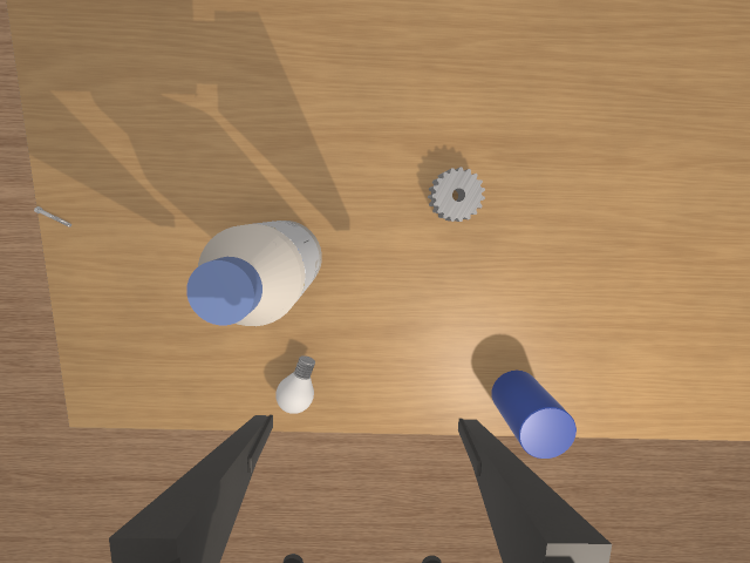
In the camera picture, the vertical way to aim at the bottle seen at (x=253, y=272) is up.
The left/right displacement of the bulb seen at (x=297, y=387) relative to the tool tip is 5.6 cm left.
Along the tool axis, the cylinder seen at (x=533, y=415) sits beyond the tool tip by 6.6 cm.
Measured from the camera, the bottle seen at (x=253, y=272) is 16.8 cm away.
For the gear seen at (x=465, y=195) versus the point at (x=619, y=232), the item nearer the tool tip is the gear seen at (x=465, y=195).
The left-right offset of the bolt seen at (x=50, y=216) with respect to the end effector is 24.3 cm left.
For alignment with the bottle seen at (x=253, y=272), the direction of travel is left.
